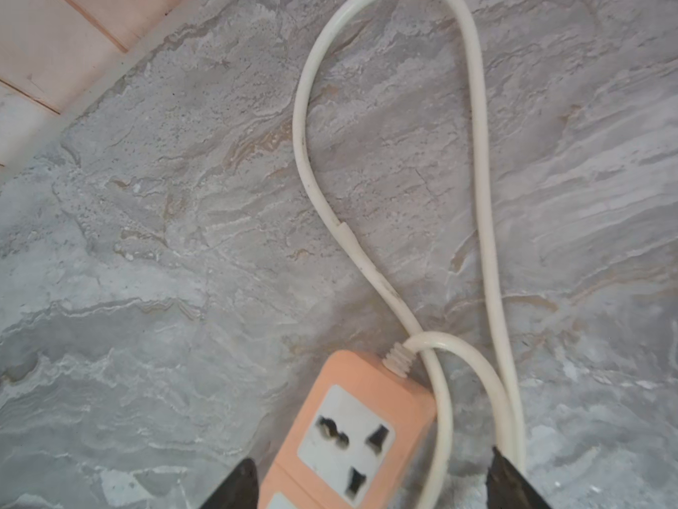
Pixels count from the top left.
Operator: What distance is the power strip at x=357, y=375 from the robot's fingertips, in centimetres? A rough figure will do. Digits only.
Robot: 5
